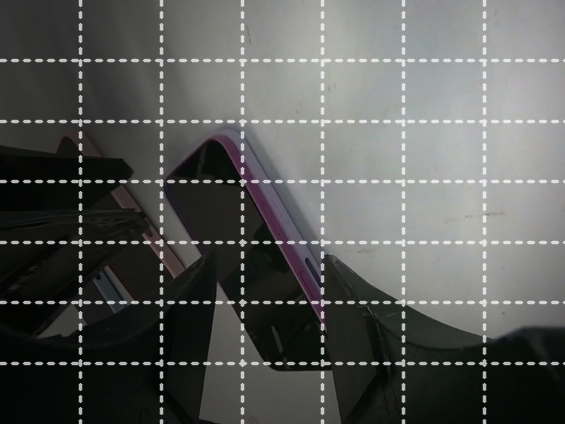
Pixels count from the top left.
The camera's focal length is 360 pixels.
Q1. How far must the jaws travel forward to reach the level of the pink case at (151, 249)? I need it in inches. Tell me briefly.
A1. 3 in.

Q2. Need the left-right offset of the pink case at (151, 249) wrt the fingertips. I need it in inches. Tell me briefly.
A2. Around 3 in left.

